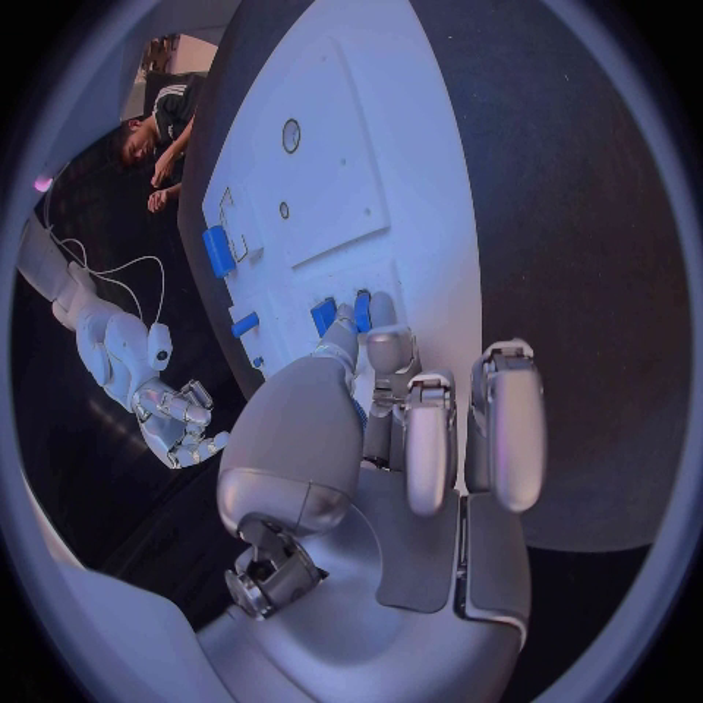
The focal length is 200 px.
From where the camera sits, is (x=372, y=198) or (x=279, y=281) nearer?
(x=372, y=198)

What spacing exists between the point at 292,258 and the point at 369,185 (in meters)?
0.095

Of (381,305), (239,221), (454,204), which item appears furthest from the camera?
(239,221)

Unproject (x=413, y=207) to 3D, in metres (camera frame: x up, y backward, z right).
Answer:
(0.070, -0.104, 0.036)

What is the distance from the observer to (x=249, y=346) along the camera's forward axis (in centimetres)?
32.5

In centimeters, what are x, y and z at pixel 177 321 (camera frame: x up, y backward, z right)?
(11.4, -70.9, -82.7)

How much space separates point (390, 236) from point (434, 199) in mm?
35

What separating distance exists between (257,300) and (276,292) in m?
0.047

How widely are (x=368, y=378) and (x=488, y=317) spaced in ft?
0.379

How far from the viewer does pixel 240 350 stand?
0.451m

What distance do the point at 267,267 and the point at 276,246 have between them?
0.113 ft

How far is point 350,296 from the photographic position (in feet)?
0.496

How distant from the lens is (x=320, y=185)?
124 millimetres

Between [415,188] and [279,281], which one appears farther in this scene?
[279,281]

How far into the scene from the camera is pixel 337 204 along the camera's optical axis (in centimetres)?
12.3

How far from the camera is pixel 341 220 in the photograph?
12.7 centimetres

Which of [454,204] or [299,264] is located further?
[299,264]

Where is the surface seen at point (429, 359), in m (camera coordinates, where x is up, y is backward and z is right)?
(-0.005, -0.145, 0.057)

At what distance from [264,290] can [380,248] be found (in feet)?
0.574

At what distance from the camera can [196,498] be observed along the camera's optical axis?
569 mm

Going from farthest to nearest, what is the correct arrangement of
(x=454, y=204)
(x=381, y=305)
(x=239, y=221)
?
(x=239, y=221)
(x=381, y=305)
(x=454, y=204)

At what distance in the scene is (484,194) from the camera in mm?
82

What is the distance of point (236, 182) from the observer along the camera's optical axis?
7.20 inches
